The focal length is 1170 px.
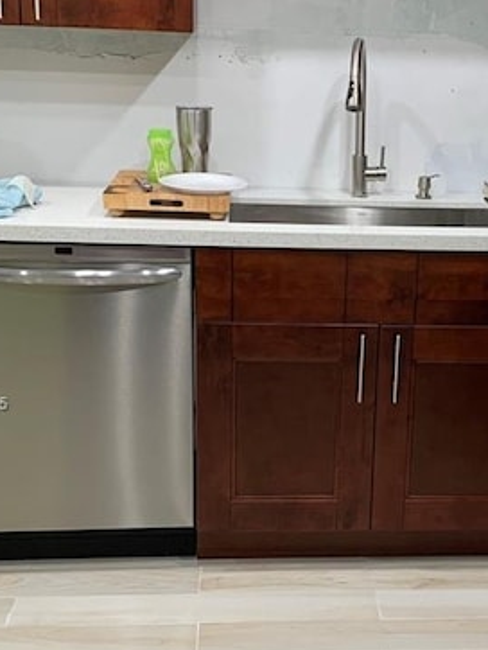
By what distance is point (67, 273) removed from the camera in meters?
2.97

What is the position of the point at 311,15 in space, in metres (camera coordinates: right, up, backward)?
(0.20, 0.89, -3.44)

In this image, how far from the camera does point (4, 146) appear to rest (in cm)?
351

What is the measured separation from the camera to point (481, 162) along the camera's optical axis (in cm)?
353

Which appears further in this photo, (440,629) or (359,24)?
(359,24)

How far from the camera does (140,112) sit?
3497mm

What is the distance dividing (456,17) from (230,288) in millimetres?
1137

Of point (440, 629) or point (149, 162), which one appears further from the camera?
point (149, 162)

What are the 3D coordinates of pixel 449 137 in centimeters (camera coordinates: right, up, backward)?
(62, 56, -351)

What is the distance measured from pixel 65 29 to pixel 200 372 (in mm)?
1103

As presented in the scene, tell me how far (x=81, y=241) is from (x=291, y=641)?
1.10 m

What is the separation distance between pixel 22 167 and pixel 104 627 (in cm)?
140

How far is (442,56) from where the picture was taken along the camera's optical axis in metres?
3.47

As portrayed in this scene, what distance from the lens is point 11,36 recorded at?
3.44 m

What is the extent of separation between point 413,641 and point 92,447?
3.19 ft

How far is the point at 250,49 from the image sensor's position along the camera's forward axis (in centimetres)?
346

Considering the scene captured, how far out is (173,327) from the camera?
3017 millimetres

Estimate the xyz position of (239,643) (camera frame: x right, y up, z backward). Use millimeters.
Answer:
(-11, -766, -2781)

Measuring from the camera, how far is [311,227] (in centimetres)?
298

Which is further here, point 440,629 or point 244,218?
point 244,218

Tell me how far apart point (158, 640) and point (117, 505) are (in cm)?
46
